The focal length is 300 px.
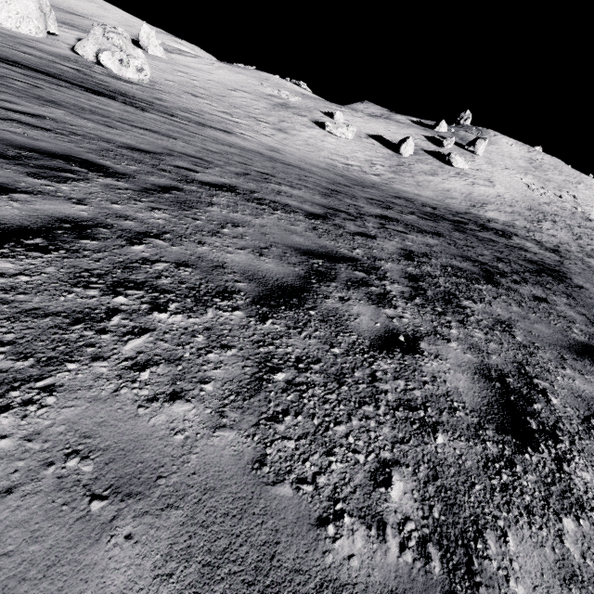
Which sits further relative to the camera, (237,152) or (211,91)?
(211,91)

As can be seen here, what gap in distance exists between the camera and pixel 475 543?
4.52ft

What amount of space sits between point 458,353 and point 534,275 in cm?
861

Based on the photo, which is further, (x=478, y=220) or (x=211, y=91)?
(x=211, y=91)

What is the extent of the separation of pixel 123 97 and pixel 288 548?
20.6 m

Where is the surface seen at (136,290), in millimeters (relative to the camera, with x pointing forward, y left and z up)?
(2162, 1166, 51)

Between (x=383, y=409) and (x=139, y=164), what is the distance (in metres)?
5.78

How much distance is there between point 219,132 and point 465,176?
3291cm

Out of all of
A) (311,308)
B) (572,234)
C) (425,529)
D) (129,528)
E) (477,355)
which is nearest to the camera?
(129,528)

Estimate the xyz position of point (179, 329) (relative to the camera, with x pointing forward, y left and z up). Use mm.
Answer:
(1959, 774, -211)

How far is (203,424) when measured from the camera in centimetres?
144

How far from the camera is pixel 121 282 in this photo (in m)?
2.17

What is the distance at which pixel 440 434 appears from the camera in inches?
75.5

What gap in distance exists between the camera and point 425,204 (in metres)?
20.8

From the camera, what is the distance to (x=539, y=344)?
158 inches

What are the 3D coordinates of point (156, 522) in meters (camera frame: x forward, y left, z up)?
(1.06, 0.50, -0.80)

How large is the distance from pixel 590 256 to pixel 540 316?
26444mm

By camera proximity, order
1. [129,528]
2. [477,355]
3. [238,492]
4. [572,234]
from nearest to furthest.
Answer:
[129,528]
[238,492]
[477,355]
[572,234]

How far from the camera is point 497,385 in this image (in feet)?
8.85

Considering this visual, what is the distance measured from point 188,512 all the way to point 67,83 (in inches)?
713

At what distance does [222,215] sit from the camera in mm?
4344

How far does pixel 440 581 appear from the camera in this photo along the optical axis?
120 centimetres
